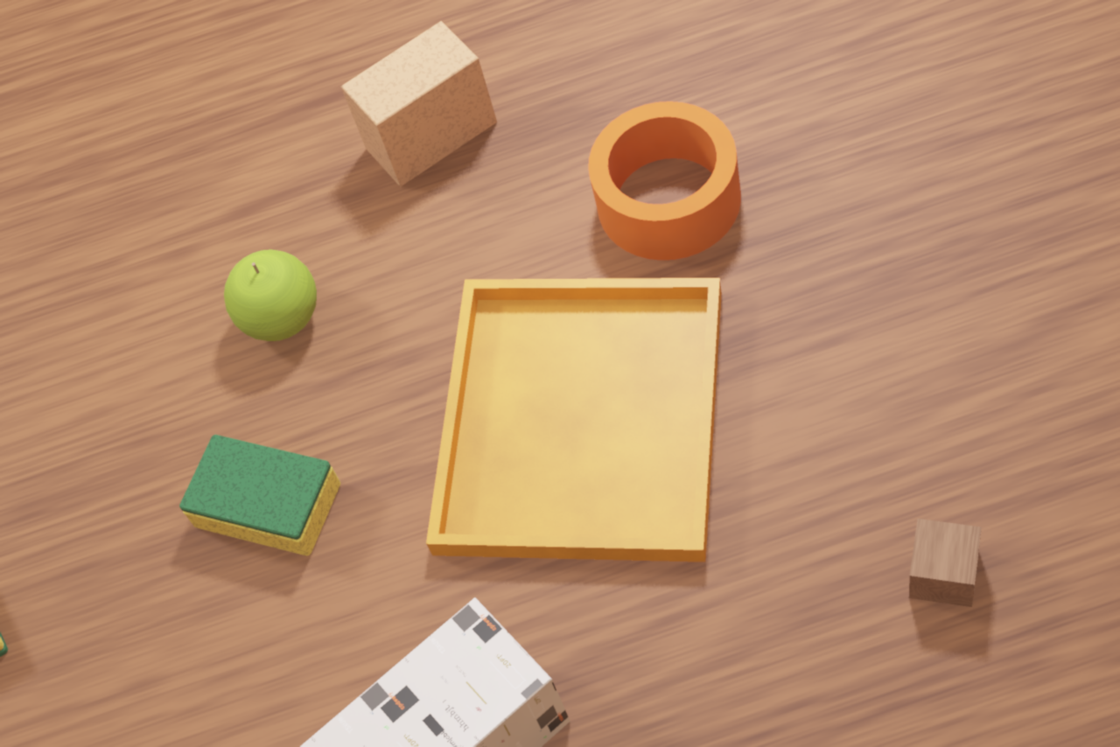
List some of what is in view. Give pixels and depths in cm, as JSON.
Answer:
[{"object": "box", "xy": [420, 103], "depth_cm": 125.7}, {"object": "tray", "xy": [579, 421], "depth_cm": 117.7}]

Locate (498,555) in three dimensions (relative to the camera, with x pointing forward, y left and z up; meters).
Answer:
(1.136, 0.040, -0.118)

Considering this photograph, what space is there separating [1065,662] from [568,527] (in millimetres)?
318

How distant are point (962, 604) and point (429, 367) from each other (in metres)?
0.40

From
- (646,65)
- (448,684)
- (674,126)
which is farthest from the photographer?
(646,65)

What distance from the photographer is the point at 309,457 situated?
1.16m

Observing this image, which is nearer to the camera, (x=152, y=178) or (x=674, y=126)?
(x=674, y=126)

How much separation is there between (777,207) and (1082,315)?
8.78 inches

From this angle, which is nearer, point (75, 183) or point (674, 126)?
point (674, 126)

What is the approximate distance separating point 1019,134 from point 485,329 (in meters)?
0.40

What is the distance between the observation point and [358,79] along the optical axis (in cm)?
126.8

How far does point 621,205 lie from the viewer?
120.7 cm

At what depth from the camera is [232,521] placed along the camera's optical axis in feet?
3.77

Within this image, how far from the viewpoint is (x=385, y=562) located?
1149 mm

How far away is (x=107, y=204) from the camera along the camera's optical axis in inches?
52.87

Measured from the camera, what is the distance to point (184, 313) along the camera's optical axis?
1.28 metres

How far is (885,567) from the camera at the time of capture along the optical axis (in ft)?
3.59

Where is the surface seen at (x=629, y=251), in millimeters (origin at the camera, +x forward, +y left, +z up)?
(1243, -49, 86)
